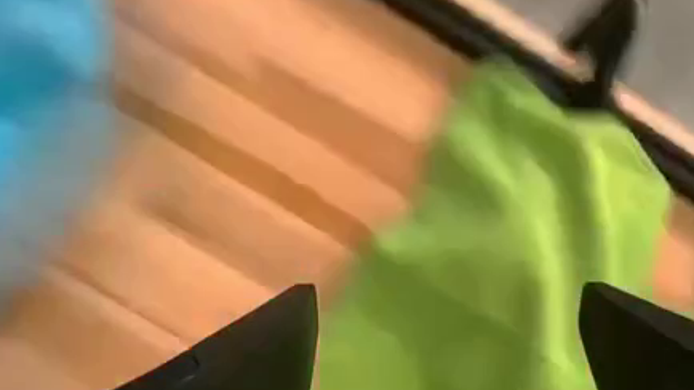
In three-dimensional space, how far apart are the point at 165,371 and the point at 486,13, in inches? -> Best guess: 12.2 inches.
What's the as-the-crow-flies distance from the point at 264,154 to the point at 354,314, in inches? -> Around 4.2 inches, point to point.
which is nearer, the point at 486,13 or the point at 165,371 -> The nearer one is the point at 165,371.
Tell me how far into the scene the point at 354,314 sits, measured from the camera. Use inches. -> That's 11.6 inches.
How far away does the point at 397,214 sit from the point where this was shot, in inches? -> Looks like 12.2 inches.
